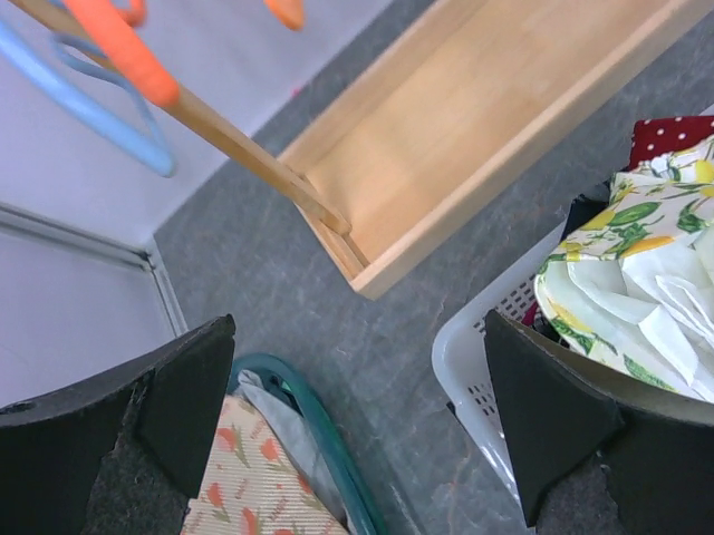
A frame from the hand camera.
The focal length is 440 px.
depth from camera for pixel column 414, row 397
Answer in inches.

18.9 inches.

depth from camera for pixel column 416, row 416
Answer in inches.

18.7 inches.

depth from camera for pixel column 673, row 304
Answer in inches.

7.9 inches.

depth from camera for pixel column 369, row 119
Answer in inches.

23.7 inches.

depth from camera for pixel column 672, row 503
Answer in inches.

2.5 inches.

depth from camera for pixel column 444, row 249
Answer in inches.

20.1 inches.

